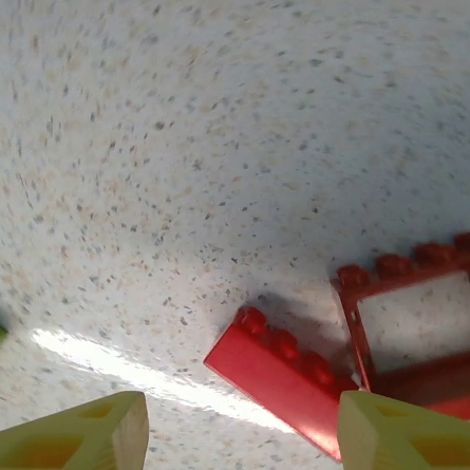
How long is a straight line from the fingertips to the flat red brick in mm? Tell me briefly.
63 mm, roughly.
